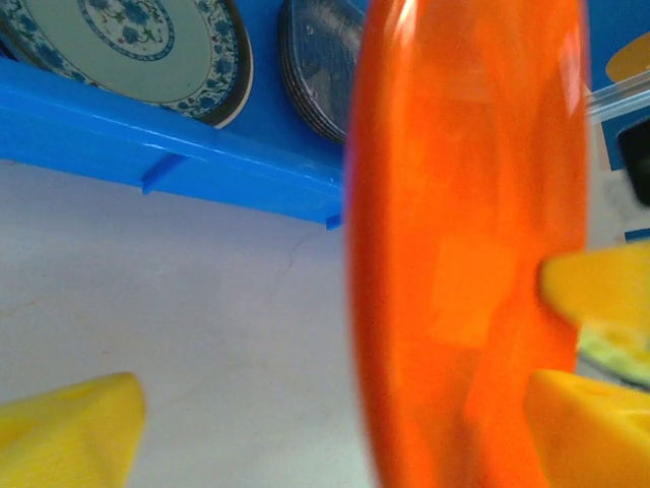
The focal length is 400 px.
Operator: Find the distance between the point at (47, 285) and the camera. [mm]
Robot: 197 millimeters.
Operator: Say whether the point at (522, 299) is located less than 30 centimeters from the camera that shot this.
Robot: Yes.
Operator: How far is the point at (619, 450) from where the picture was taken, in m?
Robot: 0.065 meters.
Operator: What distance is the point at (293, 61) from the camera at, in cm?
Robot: 30.1 centimeters.
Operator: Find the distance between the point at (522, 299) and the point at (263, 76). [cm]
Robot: 26.7 centimeters.
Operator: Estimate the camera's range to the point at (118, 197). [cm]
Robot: 22.9 centimeters.
